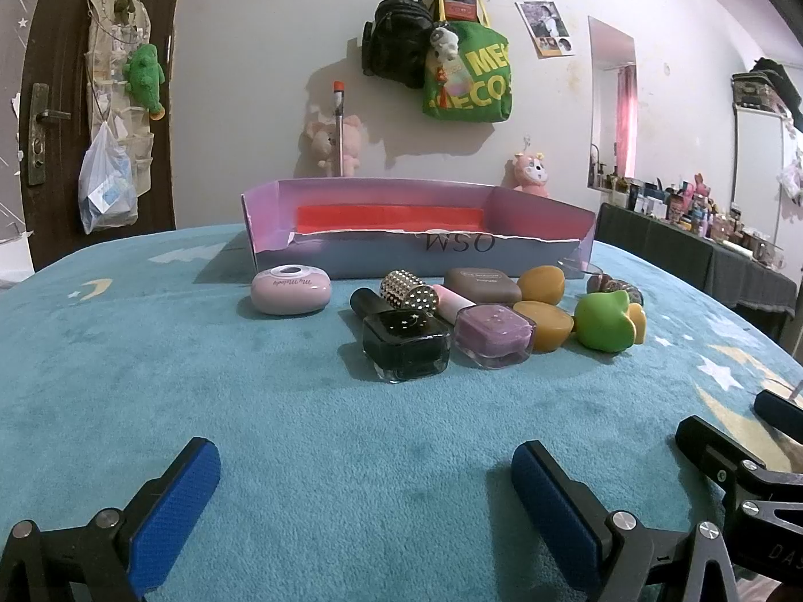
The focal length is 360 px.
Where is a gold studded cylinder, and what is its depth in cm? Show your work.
Pixel: (403, 291)
Opposite edges: (380, 286), (435, 293)
Span in the image = √((435 − 380)² + (293 − 286)²) = 55 px
Actual span ≈ 3.4 cm
Depth = focal length × actual span / span in the image = 360 × 3.4 / 55 = 22.3 cm
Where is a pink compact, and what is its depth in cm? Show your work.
Pixel: (291, 288)
Opposite edges: (251, 289), (330, 289)
Span in the image = 330 − 251 = 79 px
Actual span ≈ 4.9 cm
Depth = focal length × actual span / span in the image = 360 × 4.9 / 79 = 22.3 cm
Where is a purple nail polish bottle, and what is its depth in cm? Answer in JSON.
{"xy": [492, 335], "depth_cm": 16.1}
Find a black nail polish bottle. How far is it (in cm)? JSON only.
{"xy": [406, 342], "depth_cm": 15.0}
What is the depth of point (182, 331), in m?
0.194
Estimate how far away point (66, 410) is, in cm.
12.3
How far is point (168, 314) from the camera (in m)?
0.216
